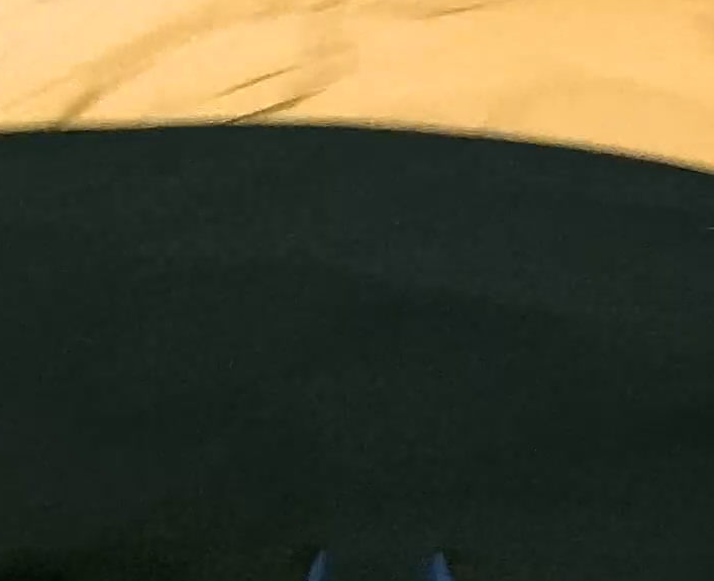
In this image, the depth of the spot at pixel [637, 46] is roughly 34 centimetres.
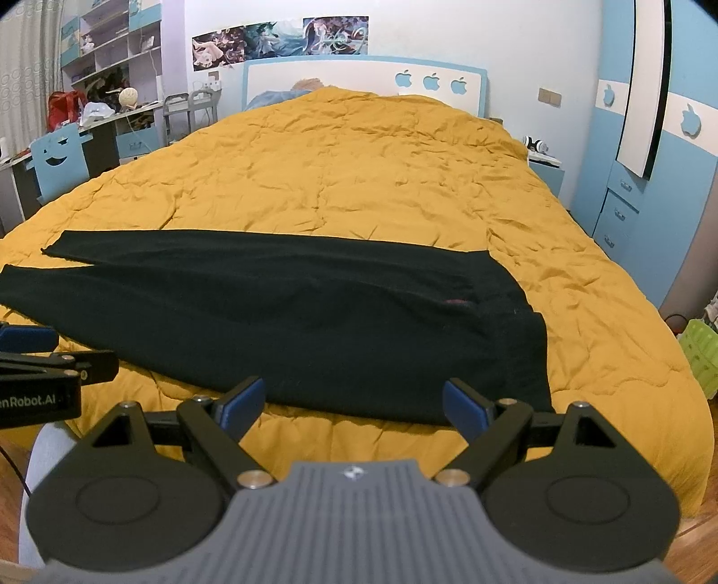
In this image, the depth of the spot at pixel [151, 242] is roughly 55 centimetres.
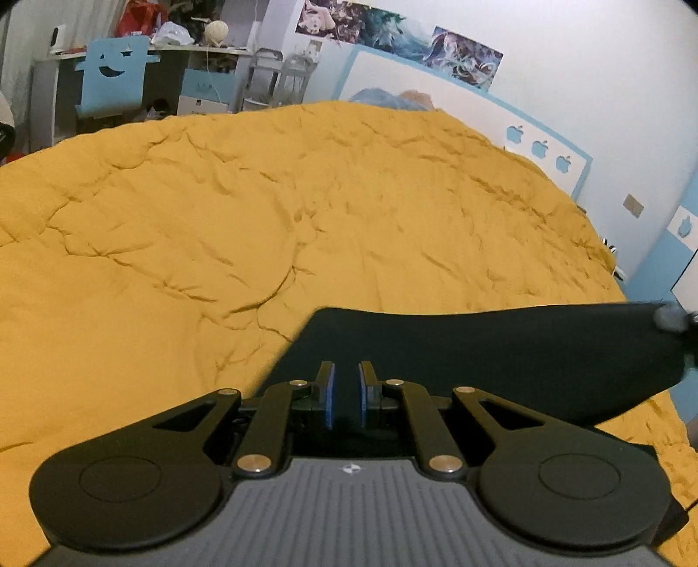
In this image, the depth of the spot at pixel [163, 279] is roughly 31 centimetres.
